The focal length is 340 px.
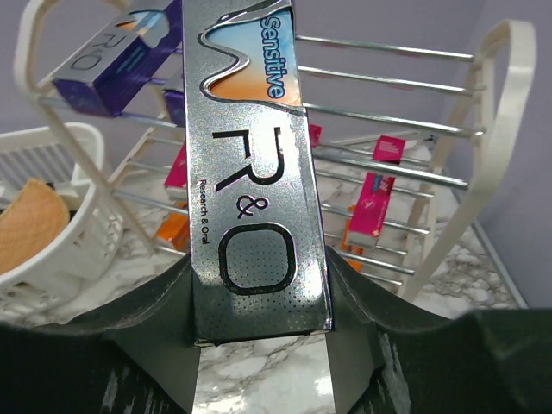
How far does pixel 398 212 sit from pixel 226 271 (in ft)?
1.966

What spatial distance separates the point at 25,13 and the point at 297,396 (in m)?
0.569

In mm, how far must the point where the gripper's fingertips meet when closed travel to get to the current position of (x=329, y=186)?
573

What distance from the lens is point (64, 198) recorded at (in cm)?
65.8

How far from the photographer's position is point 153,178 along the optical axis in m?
0.759

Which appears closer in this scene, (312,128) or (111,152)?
(312,128)

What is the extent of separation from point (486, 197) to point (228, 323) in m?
0.229

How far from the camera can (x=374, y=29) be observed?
58.9cm

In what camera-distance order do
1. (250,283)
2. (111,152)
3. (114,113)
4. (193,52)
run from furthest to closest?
(111,152), (114,113), (193,52), (250,283)

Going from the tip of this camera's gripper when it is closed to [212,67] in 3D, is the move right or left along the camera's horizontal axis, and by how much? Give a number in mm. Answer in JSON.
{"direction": "left", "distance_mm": 21}

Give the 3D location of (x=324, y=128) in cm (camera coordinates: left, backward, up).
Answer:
(-10.4, -75.8, 18.1)

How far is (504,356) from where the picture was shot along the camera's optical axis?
0.102 ft

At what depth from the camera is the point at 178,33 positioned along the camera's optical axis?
0.388 m

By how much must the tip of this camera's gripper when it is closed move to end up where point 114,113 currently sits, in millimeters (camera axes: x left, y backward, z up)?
(150, -171, 111)

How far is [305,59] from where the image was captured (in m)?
0.616

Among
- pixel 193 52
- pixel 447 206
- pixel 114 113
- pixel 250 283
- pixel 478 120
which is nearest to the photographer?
pixel 250 283

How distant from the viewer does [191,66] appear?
0.141 metres

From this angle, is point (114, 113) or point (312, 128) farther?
point (312, 128)

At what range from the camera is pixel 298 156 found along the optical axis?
0.128m

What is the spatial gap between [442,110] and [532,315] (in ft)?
2.775

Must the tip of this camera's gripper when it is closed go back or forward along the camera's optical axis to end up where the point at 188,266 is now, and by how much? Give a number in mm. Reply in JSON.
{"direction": "back", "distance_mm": 37}

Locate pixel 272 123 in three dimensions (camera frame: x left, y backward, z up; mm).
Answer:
(2, -132, 33)

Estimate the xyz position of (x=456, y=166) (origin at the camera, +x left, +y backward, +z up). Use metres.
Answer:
(-0.391, -0.738, 0.094)

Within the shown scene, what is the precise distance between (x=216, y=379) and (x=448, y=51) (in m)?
0.735

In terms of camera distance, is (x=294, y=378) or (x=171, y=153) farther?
(x=171, y=153)

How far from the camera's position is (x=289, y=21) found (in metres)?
0.146

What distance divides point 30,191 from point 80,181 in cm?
11.5
